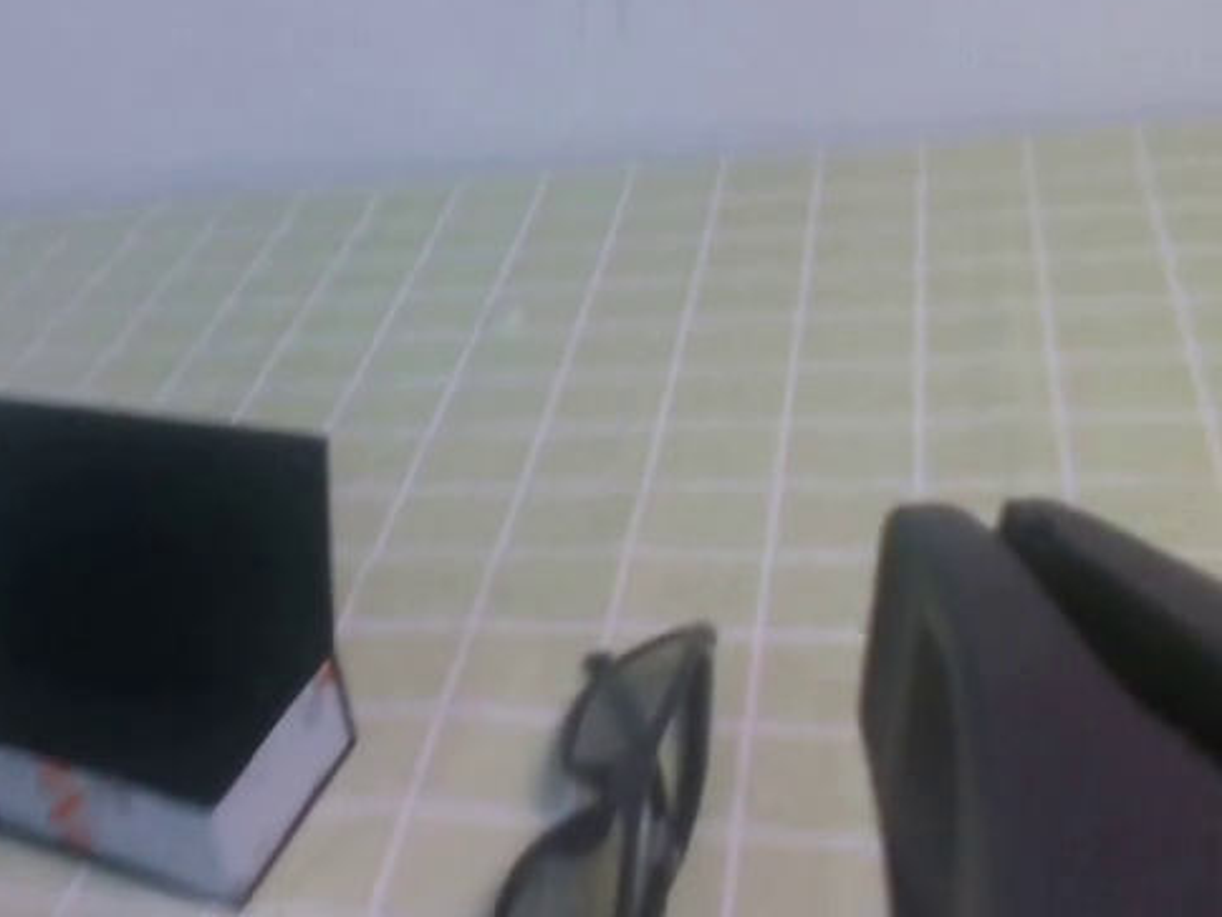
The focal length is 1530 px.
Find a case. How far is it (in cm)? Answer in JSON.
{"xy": [114, 665], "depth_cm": 49.5}
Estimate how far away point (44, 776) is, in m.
0.468
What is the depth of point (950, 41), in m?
0.763
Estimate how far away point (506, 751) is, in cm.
48.1
